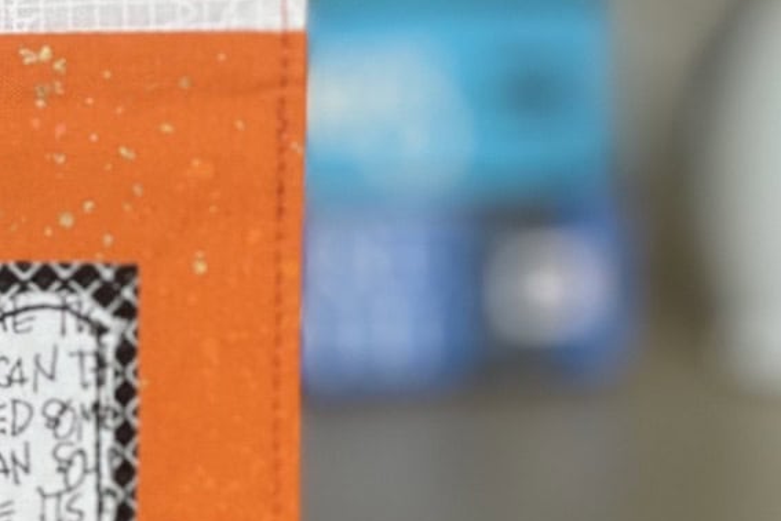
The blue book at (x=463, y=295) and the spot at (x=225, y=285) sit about 0.13 m from each other.
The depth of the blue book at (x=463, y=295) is 0.50 m.
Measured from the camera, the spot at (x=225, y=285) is 0.38 m away.
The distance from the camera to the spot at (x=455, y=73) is 0.50 m.
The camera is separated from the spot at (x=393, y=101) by 0.50 m.
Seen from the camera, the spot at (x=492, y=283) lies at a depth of 0.50 m.
